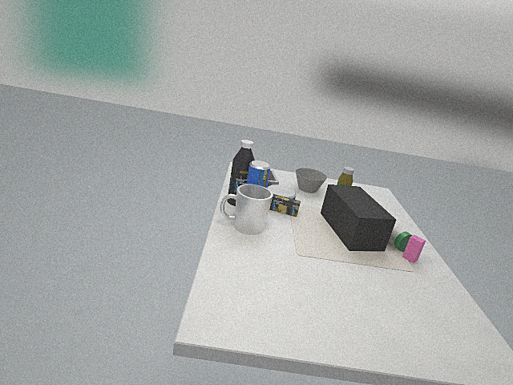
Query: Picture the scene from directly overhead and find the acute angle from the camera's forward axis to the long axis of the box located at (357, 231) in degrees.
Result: Around 17°.
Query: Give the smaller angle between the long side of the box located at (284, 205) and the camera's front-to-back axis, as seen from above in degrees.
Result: Around 79°.
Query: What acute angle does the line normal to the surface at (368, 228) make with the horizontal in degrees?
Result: Around 0°.
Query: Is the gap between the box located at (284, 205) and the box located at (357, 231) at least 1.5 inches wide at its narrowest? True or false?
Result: True.
